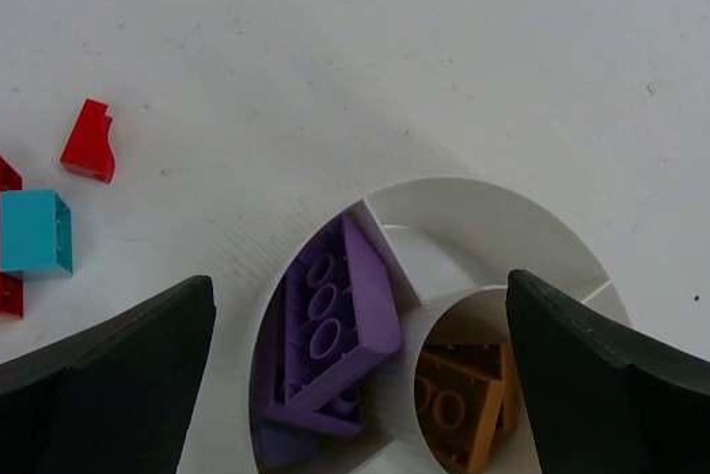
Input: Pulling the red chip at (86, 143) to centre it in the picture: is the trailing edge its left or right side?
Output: left
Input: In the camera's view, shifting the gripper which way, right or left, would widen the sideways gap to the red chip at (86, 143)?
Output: right
